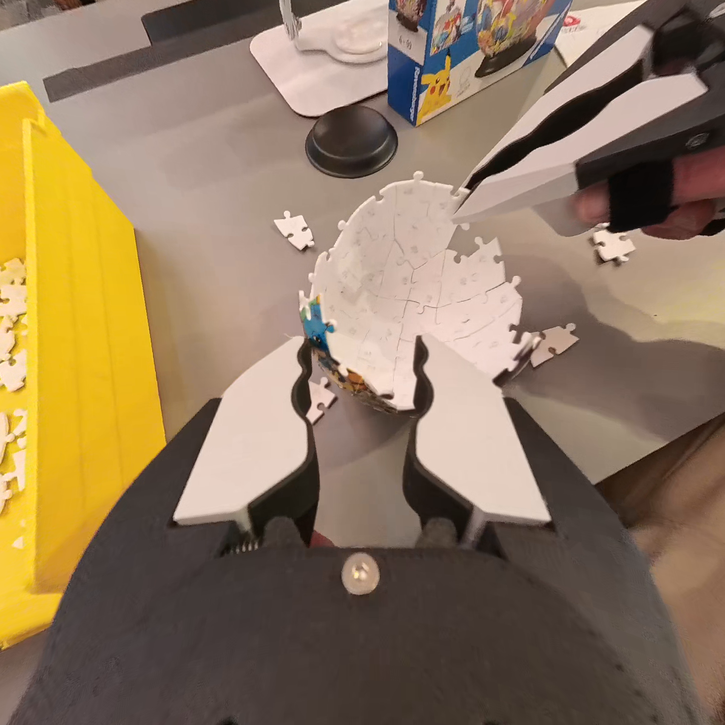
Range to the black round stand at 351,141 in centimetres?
29 centimetres
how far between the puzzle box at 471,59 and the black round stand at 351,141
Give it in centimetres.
13 centimetres
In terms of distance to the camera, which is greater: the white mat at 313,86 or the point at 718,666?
The white mat at 313,86
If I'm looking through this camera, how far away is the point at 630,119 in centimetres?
12 centimetres
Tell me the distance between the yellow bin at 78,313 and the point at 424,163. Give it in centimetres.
30 centimetres
